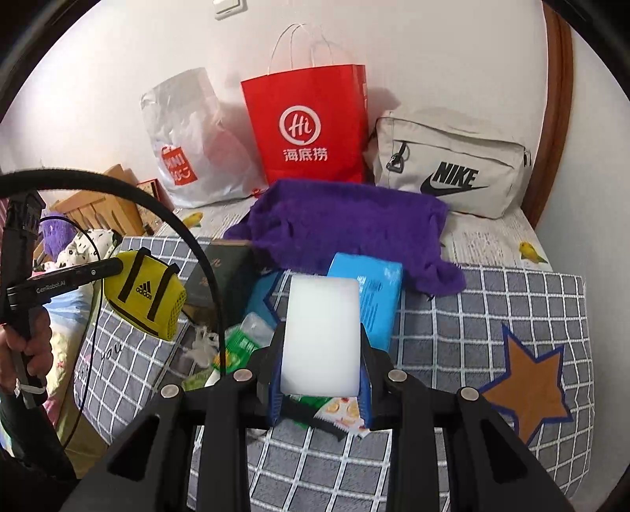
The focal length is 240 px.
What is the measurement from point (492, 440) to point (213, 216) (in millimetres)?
577

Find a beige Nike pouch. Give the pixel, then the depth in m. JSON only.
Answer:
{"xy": [452, 173], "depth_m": 0.384}

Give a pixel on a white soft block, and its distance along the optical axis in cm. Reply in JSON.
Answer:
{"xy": [322, 335], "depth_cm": 9.2}

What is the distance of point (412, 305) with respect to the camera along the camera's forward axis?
0.308 metres

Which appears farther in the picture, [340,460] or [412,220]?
[412,220]

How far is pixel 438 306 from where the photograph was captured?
0.297m

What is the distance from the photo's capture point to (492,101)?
36.7 centimetres

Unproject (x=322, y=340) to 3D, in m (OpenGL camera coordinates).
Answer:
(0.001, -0.028, -0.091)

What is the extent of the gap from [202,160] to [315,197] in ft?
0.830

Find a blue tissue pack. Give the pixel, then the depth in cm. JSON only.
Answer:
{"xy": [374, 299], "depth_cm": 25.3}

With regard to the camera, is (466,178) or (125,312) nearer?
(125,312)

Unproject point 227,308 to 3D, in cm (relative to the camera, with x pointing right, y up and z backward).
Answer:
(-11.6, -5.1, -28.5)

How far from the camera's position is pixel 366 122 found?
447mm

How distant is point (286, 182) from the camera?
1.651 feet

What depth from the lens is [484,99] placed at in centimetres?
37.0

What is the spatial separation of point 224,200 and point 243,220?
0.148m

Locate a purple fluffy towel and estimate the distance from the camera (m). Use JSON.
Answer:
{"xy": [347, 228], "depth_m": 0.419}

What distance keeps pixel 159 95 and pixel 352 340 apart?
0.526 meters

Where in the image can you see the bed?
(91,212)

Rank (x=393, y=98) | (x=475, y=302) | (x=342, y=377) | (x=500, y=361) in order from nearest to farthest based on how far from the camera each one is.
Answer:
(x=342, y=377) < (x=500, y=361) < (x=475, y=302) < (x=393, y=98)

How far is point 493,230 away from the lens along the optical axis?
0.393m

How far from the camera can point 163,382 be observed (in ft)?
0.833
